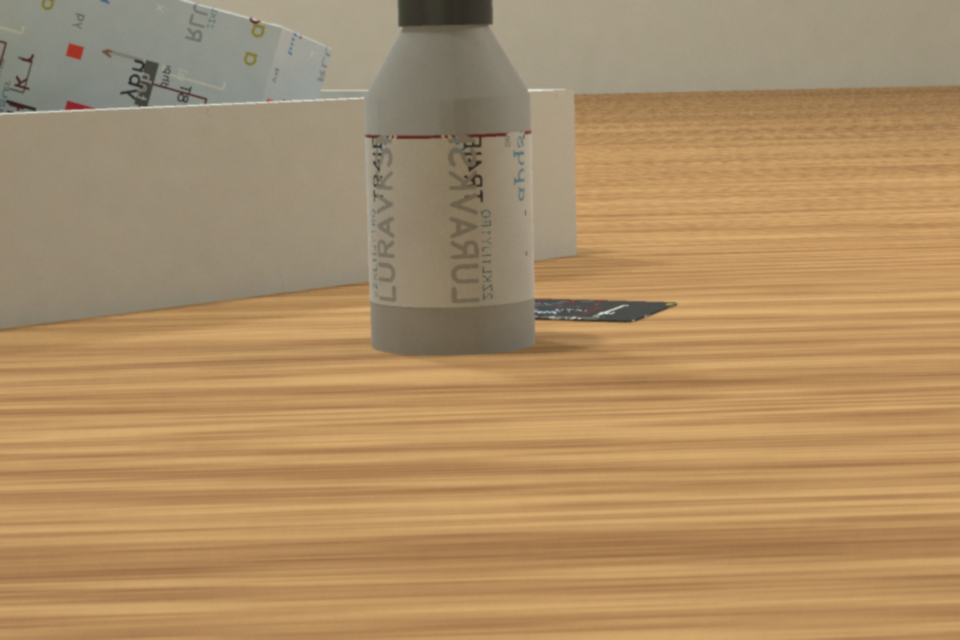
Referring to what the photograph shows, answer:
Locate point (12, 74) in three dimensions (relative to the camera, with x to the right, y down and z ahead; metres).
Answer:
(-0.200, -0.105, 0.908)

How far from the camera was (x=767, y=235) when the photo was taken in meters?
1.044

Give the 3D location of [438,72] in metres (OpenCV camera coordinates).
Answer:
(-0.013, -0.076, 0.651)

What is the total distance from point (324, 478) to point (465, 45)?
221mm

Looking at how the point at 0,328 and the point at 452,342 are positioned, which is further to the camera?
the point at 0,328

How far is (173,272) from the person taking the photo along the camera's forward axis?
0.802 meters

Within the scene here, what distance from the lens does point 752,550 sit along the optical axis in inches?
15.60

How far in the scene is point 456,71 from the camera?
0.651m

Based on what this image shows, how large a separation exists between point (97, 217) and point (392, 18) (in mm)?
3518

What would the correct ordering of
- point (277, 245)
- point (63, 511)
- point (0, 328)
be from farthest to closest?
point (277, 245) → point (0, 328) → point (63, 511)

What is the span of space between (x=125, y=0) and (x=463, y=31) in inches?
11.10

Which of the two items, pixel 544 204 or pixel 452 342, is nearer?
pixel 452 342

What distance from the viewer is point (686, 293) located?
0.808m

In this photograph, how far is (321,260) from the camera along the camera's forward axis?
0.855 meters

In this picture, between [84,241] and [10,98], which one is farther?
[10,98]

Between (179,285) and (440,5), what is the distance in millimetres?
199

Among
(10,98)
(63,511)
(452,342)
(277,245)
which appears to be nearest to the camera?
(63,511)

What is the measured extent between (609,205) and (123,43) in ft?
1.432

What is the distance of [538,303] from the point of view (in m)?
0.780

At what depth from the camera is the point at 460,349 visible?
657 millimetres

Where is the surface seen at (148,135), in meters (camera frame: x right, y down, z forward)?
(-0.123, -0.068, 0.789)

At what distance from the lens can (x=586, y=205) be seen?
4.164 ft

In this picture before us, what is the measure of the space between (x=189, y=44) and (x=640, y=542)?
53.0 cm
